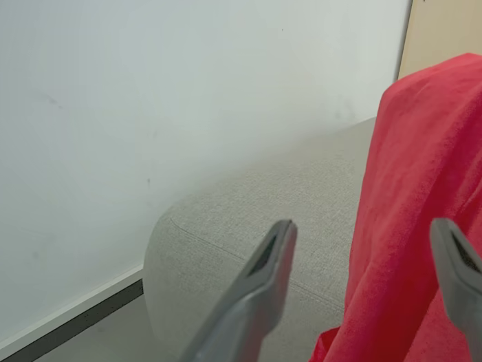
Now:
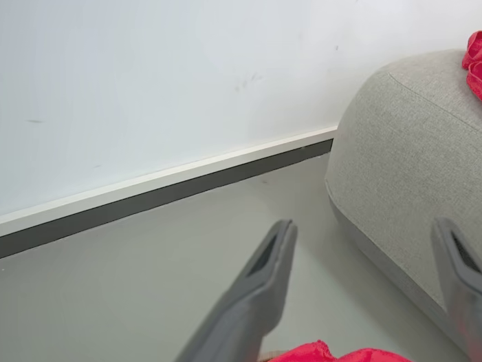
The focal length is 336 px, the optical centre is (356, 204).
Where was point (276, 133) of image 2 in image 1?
[103, 276]
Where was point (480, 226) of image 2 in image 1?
[267, 348]
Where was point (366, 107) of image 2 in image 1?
[154, 252]
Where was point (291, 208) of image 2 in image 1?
[133, 351]
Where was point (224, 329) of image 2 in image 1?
on the gripper
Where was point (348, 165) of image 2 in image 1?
[157, 308]
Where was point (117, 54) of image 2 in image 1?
out of view
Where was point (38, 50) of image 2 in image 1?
out of view
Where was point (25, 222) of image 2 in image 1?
out of view
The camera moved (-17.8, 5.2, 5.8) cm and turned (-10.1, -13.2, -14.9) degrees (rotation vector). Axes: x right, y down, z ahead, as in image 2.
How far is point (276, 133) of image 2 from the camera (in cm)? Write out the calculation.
Same point in image 1: (103, 276)
Lens distortion: too large to triangulate
Depth by eye ≈ 68.4 cm
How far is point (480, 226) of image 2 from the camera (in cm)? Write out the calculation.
Same point in image 1: (267, 348)
Lens distortion: small
With the camera's turn undone = (267, 348) rotated by (10.1, 13.2, 14.9) degrees = (325, 263)
Disparity in x = 325 - 480 = -155 px
Pixels from centre = 325 - 356 = -31 px
Depth = (focal length · move right - pixels from centre · move ahead) / disparity = (336 · (-17.8) - (-31) · 5.8) / (-155) = (-5980.8 - (-179.8)) / (-155) = -5801 / (-155) = 37.4 cm
